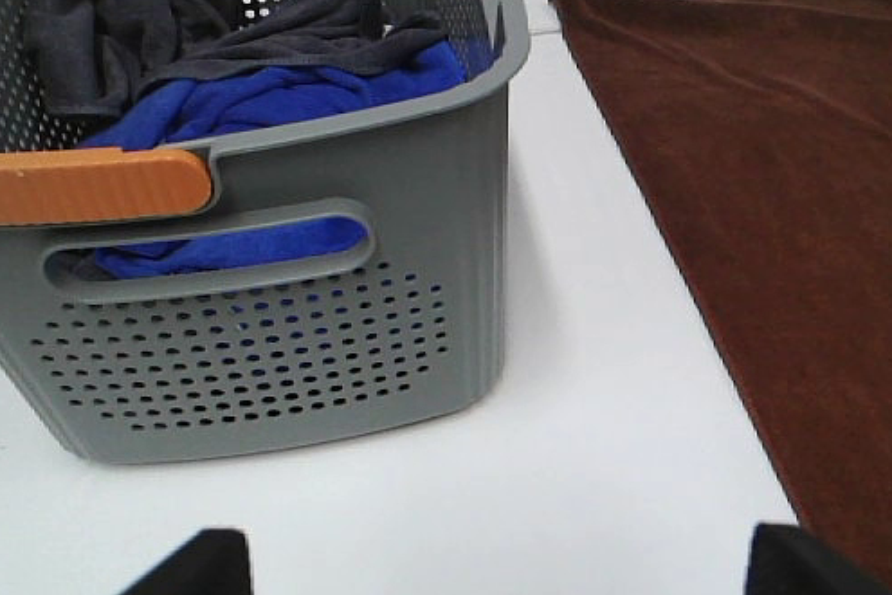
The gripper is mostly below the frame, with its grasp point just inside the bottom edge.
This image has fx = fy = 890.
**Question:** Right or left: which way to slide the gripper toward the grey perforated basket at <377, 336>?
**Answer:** Left.

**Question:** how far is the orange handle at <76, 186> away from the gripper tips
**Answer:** 237 millimeters.

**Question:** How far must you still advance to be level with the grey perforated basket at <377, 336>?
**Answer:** 267 millimeters.

